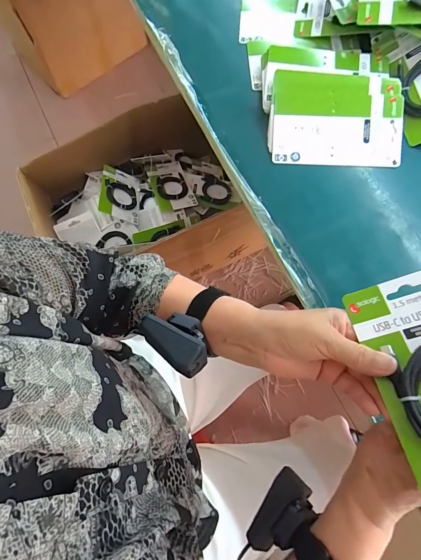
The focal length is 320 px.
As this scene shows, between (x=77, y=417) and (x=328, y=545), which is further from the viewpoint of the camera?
(x=328, y=545)

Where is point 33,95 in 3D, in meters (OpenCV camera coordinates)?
(-0.771, -0.806, 1.389)

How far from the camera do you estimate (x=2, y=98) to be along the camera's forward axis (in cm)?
140.5

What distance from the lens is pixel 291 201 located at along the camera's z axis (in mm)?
447

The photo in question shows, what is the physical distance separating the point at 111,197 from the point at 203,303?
560mm

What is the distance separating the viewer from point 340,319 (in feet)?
0.921

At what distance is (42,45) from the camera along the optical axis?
1181mm

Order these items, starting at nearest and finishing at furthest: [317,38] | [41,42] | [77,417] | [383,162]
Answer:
1. [77,417]
2. [383,162]
3. [317,38]
4. [41,42]

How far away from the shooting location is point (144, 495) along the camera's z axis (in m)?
0.264

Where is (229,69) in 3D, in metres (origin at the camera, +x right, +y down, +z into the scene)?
(0.030, -0.335, 0.505)

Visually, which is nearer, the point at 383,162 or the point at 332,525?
the point at 332,525

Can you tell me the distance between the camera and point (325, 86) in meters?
0.462

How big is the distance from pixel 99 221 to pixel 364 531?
771 mm

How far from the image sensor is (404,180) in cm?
45.3

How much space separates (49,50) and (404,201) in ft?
4.556

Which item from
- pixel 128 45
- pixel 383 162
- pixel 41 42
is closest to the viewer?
pixel 383 162

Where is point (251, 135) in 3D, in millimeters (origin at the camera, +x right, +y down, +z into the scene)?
(60, -215, 473)

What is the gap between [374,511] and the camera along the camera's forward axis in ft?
0.835

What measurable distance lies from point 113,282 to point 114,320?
0.044 meters

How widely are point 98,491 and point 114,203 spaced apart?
67.3 cm

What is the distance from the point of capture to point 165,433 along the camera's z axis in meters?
0.315

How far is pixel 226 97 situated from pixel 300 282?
312 millimetres

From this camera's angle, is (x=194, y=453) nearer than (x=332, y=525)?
No
